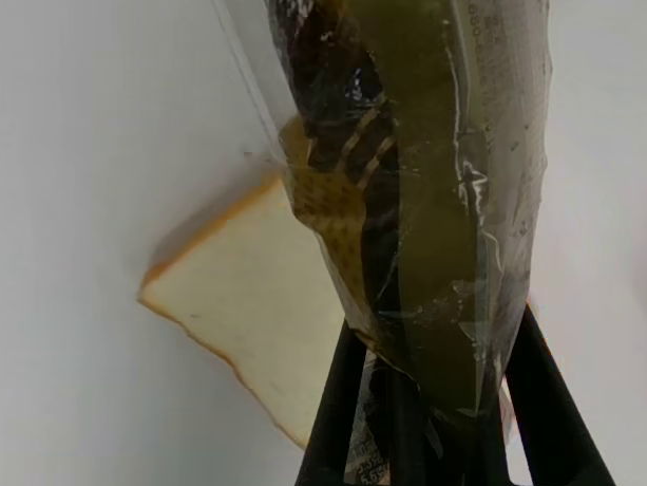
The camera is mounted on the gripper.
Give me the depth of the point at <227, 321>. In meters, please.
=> 0.248
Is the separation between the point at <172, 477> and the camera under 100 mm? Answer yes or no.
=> no
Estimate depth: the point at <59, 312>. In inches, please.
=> 10.4
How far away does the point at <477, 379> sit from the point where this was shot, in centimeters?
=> 8.3
